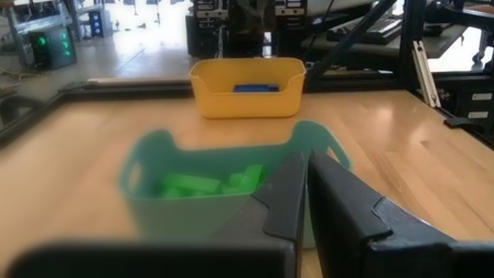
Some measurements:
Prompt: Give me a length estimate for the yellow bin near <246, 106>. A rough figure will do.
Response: 189 mm.

